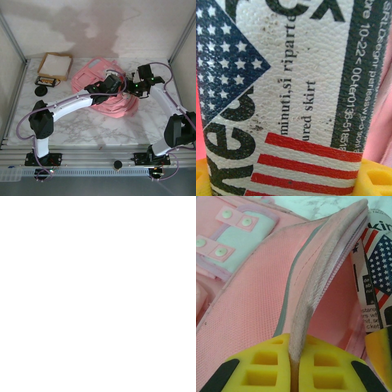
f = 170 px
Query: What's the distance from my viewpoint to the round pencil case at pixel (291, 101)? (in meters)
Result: About 0.052 m.
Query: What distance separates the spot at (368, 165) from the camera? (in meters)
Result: About 0.077 m.
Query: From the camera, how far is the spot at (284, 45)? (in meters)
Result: About 0.047 m.
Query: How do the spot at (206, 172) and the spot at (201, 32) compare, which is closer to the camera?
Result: The spot at (201, 32).
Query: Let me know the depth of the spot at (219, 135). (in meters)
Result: About 0.053 m.
